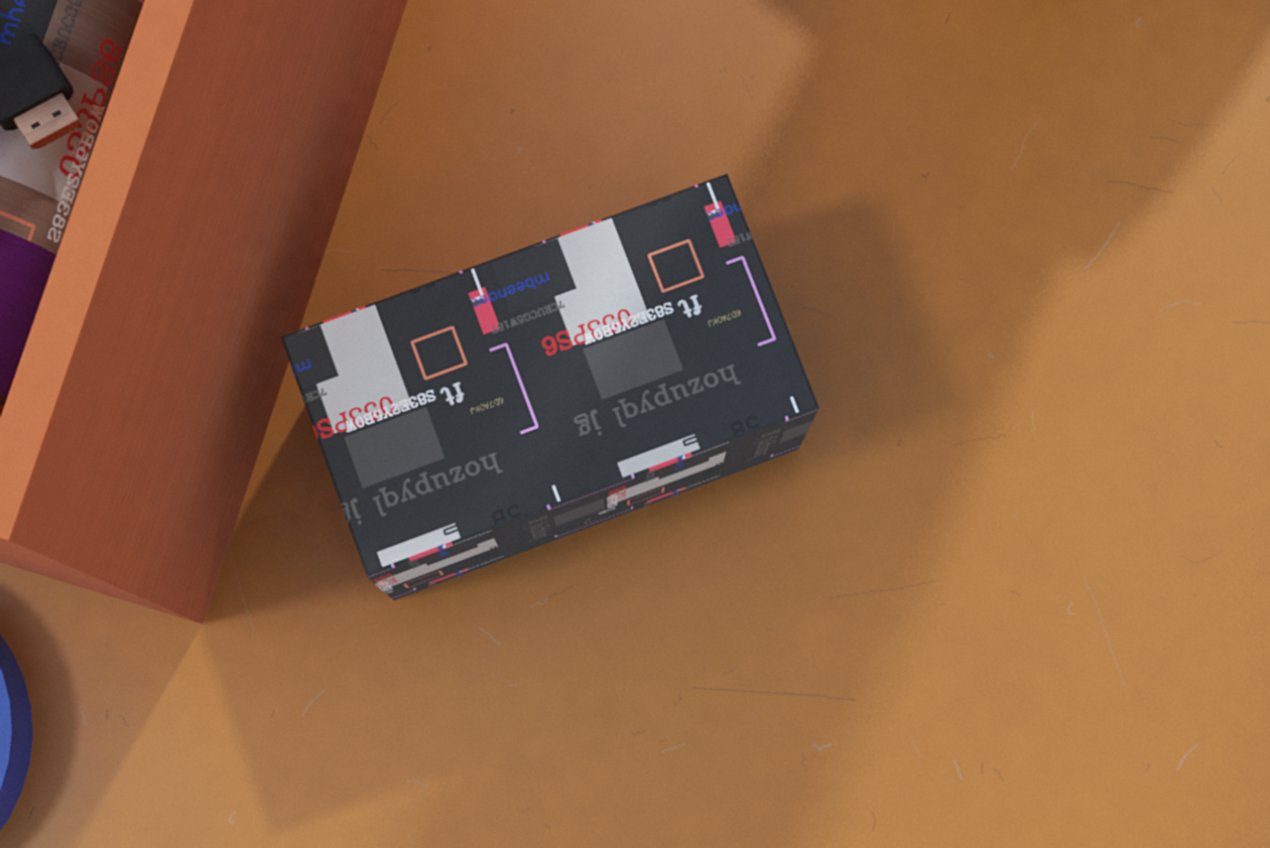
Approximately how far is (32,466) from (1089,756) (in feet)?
1.086

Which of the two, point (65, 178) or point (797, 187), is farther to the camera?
point (797, 187)

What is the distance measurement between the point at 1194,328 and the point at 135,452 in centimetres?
31.2

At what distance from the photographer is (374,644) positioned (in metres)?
0.686

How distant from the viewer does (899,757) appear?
0.682 meters

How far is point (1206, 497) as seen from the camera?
69.4 cm

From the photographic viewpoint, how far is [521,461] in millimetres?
619

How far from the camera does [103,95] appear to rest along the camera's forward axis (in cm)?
66.3

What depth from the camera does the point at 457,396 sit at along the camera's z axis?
0.621m

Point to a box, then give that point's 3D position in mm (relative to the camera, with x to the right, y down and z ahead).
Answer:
(553, 388), at (-21, -9, 622)

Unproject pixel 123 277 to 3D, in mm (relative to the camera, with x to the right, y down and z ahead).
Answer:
(-103, -29, 496)

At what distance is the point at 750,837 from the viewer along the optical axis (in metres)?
0.679

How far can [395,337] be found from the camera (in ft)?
2.045

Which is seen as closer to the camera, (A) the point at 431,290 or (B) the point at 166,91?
(B) the point at 166,91

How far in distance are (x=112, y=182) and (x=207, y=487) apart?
171 mm

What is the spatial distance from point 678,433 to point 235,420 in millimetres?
119

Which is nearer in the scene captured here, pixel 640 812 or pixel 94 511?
pixel 94 511

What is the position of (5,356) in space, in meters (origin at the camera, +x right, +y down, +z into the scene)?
(-0.166, -0.018, 0.650)
